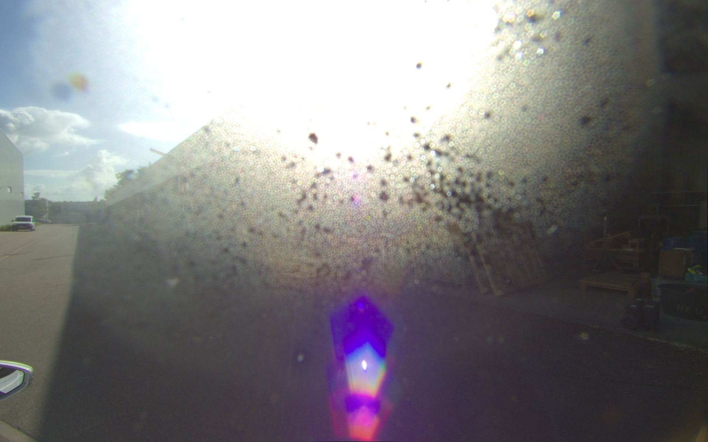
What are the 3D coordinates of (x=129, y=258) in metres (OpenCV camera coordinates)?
(-7.92, 1.03, 12.77)

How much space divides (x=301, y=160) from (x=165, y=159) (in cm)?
1073

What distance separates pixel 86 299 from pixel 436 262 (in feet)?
20.9

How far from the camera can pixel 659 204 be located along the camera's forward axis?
47.1 ft

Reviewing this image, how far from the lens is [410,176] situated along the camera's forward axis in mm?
8373

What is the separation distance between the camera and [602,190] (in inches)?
641

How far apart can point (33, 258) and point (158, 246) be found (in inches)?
176

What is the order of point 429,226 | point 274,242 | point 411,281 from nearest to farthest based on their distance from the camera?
point 411,281 → point 429,226 → point 274,242

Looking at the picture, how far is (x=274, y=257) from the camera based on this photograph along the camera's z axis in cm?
917

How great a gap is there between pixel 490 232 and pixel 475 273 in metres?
0.76

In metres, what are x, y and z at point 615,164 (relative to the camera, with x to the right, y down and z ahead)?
(11.47, -2.65, 15.88)

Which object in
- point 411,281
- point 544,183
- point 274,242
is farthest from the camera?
point 274,242

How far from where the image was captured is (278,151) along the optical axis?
22.1 m

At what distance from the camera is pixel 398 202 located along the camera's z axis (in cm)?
979

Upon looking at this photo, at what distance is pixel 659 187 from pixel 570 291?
12897mm

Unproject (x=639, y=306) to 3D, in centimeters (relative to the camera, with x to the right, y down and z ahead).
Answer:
(411, 109, 522)

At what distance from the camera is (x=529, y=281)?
6710 mm

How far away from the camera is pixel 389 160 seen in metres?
10.0

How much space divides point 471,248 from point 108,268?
9794 millimetres

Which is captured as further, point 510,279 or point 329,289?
point 329,289

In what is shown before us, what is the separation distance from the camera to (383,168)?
1018 cm

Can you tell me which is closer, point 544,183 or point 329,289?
point 329,289
